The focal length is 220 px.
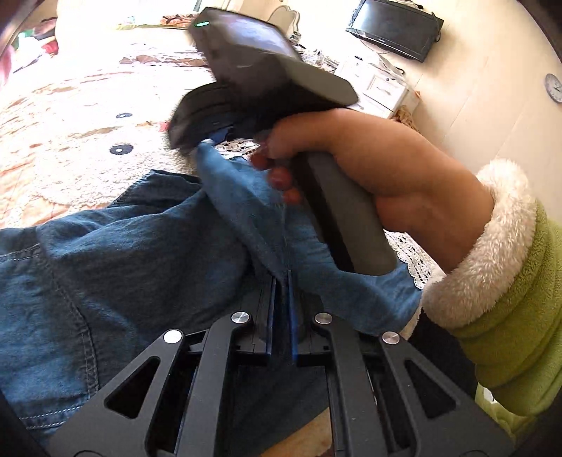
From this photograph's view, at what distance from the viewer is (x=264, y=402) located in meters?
0.09

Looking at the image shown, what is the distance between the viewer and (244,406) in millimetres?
87

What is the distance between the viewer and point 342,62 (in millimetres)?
1221

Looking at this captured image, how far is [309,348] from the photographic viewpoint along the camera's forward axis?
0.07 metres

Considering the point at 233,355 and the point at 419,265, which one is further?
the point at 419,265

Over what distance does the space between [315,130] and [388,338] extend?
8.9 cm

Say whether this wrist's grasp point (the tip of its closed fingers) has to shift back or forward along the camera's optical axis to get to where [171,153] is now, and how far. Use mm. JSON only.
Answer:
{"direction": "forward", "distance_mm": 85}

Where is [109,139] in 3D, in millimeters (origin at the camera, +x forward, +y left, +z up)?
(193, 216, 108)

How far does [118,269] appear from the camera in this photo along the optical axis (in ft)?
0.27

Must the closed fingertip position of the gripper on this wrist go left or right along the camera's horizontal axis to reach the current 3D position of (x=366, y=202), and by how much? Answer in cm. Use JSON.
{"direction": "right", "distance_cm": 4.1}

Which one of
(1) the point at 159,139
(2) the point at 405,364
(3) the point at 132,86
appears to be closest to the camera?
(2) the point at 405,364

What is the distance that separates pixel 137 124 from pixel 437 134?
5.562ft

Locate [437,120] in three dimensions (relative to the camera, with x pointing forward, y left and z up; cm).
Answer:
(112.1, -113.3, 75.5)

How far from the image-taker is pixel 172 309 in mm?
98

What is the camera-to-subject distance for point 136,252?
90 millimetres

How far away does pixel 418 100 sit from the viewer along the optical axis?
116.2 cm

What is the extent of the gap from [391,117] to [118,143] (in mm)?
1439

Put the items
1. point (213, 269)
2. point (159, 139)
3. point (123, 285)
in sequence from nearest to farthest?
point (123, 285) → point (213, 269) → point (159, 139)

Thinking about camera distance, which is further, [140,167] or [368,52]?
[368,52]

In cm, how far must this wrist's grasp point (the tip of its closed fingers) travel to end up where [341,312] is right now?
5.4

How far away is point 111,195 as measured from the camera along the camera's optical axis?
0.485ft

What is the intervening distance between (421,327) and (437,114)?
63.18 inches

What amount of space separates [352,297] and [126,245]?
15.2 cm

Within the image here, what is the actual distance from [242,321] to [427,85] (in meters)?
1.84

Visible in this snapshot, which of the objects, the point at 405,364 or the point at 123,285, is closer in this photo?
the point at 405,364

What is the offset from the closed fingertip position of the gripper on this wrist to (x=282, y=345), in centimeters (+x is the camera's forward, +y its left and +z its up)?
(-2.4, -0.1, -3.2)

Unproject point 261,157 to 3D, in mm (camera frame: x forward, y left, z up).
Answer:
(138, 13, 44)
